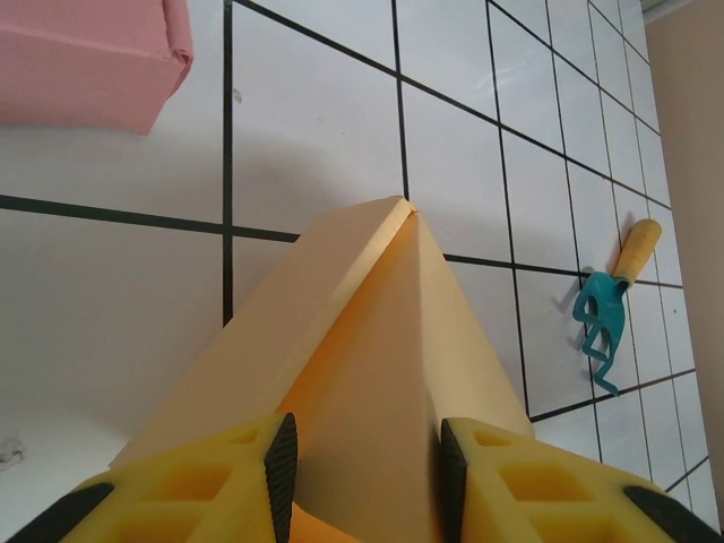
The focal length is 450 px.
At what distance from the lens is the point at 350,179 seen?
0.699ft

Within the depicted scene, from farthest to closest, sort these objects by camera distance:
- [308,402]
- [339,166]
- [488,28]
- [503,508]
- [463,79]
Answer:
[488,28] > [463,79] > [339,166] > [308,402] > [503,508]

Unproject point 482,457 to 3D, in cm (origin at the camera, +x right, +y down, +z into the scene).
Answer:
(2.0, 3.0, 7.2)

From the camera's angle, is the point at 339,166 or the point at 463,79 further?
the point at 463,79

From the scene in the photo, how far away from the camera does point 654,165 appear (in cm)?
54.1

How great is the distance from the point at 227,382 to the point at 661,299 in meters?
0.52

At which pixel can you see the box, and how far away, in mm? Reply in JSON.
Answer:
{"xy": [386, 339], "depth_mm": 104}

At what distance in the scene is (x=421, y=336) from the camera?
10.2 centimetres

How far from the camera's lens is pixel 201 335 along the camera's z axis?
0.515 ft

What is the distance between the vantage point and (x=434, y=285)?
0.12m

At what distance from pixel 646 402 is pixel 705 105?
0.43 metres

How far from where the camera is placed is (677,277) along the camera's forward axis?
540mm

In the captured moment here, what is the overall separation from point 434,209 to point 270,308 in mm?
150

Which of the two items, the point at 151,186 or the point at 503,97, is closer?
the point at 151,186

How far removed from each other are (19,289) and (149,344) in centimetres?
3.9

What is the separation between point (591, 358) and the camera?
354 millimetres

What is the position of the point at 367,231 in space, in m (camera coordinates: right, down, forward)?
(0.002, -0.012, 0.130)

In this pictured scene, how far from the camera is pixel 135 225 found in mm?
148
